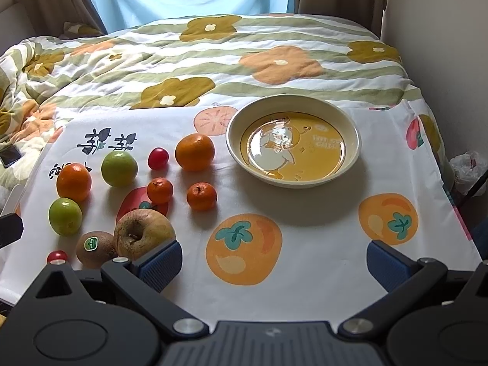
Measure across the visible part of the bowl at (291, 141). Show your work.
Actual span ≈ 19.6 cm
Edges: (226, 141), (360, 141)
Apparent span = 360 - 226 = 134 px
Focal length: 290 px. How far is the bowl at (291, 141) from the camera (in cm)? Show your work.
Depth = focal length × actual span / apparent span = 290 × 19.6 / 134 = 42.4 cm
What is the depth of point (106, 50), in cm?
105.5
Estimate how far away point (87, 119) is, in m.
0.503
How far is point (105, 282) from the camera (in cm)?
7.7
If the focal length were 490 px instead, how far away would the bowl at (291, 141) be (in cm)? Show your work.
Depth = focal length × actual span / apparent span = 490 × 19.6 / 134 = 71.7 cm
